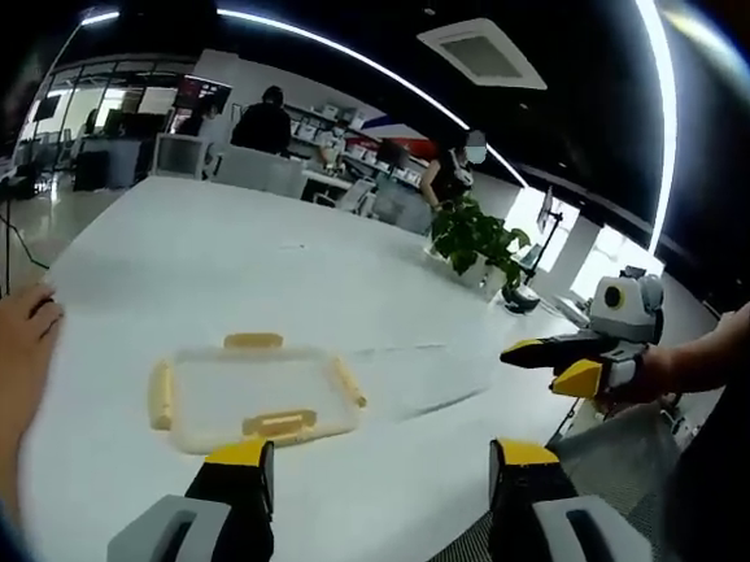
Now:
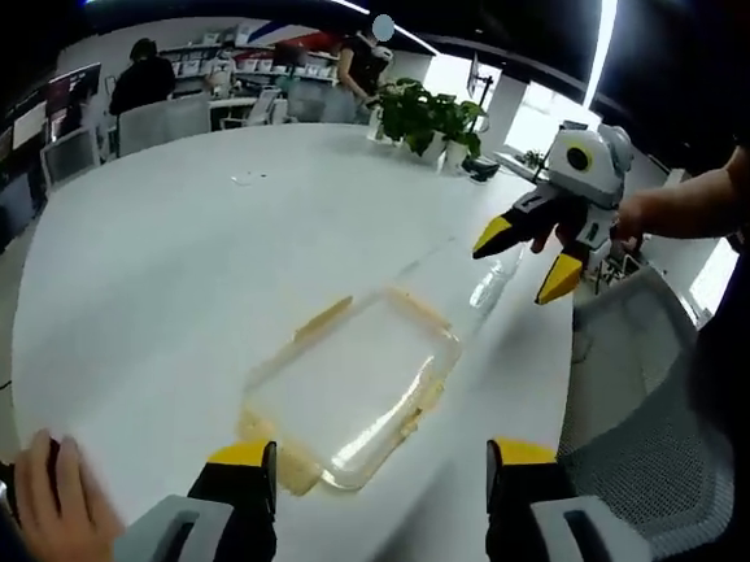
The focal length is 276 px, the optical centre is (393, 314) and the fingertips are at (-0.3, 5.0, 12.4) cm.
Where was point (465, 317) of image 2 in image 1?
[392, 407]
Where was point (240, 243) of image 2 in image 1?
[255, 283]
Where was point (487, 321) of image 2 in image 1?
[420, 417]
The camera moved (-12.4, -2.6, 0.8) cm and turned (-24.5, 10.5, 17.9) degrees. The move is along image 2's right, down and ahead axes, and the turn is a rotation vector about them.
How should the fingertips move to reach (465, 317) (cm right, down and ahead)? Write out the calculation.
Same point in image 1: (392, 407)
Lens distortion: small
Corrected for the turn = (392, 407) rotated by (24.5, -10.5, -17.9) degrees = (352, 291)
Disparity in x = 352 − 465 = -113 px
Pixels from centre = 352 − 393 = -41 px
Depth = (focal length × move right − pixels from centre × move ahead) / disparity = (276 × (-12.4) − (-41) × 0.8) / (-113) = (-3422.4 − (-32.8)) / (-113) = -3389.6 / (-113) = 30.0 cm
Right of the camera = (x − centre x) × depth / focal length = (465 − 393) × 30.0 / 276 = 7.8 cm
Down from the camera = (y − centre y) × depth / focal length = (317 − 314) × 30.0 / 276 = 0.3 cm
Offset = (right, down, depth) − fingertips = (7.8, 0.3, 30.0) − (-0.3, 5.0, 12.4) = (8.1, -4.7, 17.6) cm
Between the fingers? no
